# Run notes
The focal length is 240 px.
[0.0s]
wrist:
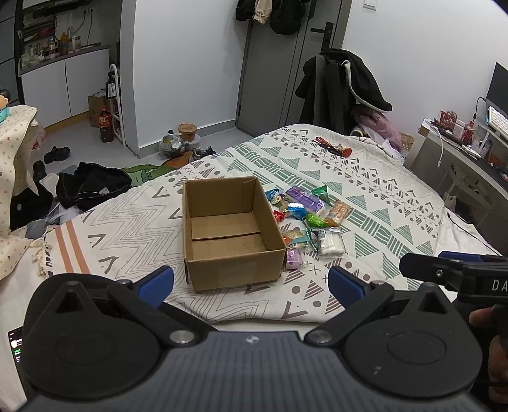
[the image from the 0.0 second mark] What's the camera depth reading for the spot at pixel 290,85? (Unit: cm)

147.4 centimeters

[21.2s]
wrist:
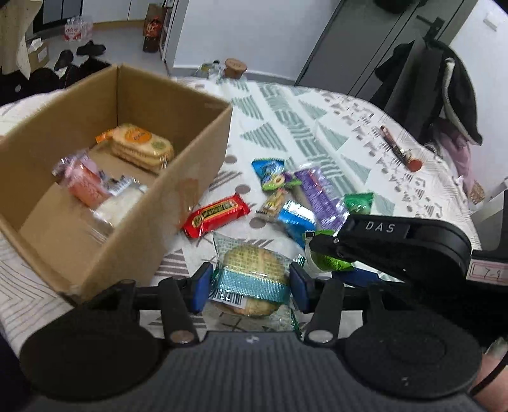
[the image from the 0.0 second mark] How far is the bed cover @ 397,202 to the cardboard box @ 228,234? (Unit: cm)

53.2 centimeters

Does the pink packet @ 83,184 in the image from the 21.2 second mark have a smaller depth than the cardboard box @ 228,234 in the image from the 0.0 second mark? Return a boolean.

true

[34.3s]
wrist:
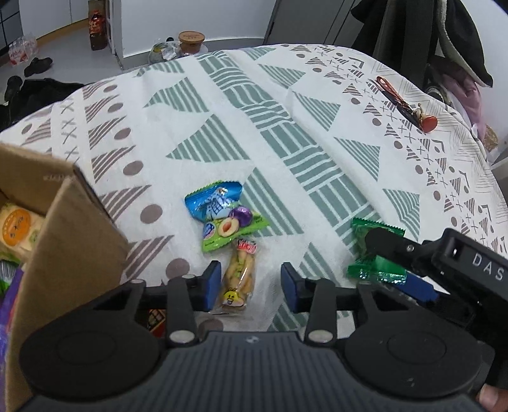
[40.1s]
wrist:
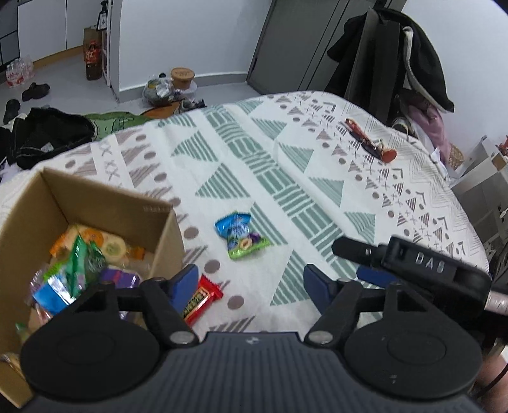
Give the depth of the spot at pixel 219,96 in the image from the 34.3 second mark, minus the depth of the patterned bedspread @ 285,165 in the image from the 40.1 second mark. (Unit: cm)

-12.6 centimeters

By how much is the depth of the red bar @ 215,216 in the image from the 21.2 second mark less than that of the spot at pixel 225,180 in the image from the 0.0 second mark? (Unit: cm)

25.7 centimeters

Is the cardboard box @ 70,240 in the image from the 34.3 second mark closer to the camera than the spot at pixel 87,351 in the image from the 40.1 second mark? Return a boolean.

false

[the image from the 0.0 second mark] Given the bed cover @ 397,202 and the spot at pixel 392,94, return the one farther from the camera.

the spot at pixel 392,94

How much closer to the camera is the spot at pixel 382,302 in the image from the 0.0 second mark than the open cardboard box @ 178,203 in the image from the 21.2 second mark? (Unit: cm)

9.2 centimeters

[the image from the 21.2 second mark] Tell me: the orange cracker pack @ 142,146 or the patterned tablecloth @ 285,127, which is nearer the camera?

the orange cracker pack

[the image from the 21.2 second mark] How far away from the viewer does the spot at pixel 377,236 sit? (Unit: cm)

11.4 centimeters

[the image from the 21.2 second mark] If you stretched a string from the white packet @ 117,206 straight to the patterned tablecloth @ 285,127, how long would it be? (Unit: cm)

30.4 centimeters

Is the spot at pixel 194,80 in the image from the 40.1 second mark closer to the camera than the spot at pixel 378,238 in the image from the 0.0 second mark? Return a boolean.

false

